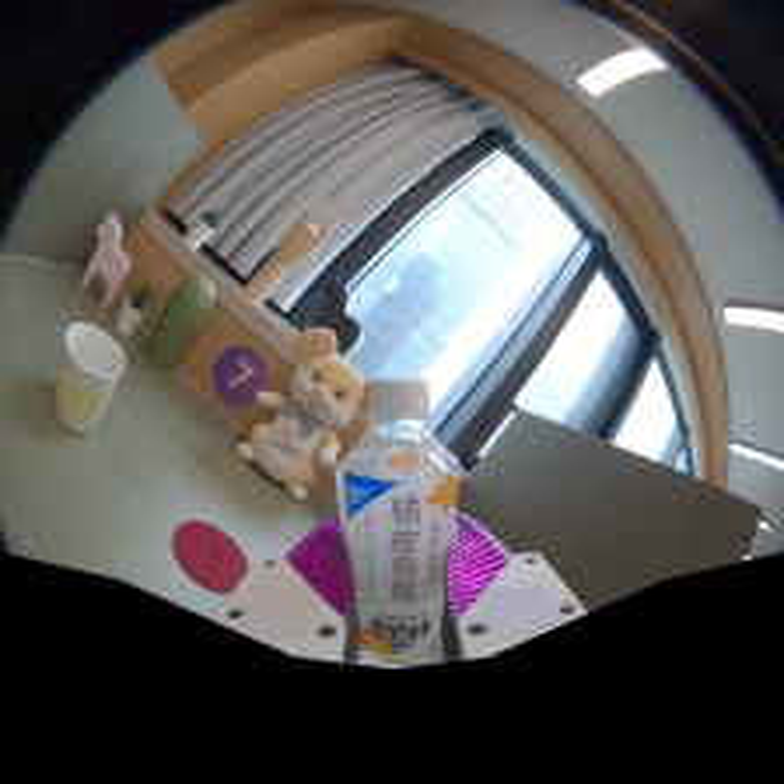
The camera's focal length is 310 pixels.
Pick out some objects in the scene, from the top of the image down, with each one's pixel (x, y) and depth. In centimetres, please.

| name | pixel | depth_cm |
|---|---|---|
| small potted plant | [204, 225] | 48.9 |
| wooden hand model | [302, 239] | 60.3 |
| green cactus | [183, 313] | 42.6 |
| black cat figurine | [334, 316] | 60.9 |
| purple round sign | [239, 372] | 53.3 |
| plush toy | [327, 390] | 46.4 |
| red round coaster | [208, 554] | 23.1 |

